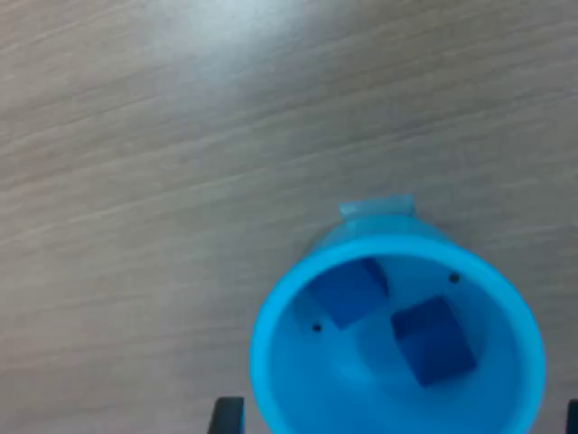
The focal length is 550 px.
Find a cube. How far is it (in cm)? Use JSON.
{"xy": [432, 343], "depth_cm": 23.1}
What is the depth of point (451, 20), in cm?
22.8
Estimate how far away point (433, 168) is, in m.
0.244
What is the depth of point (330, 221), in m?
0.256
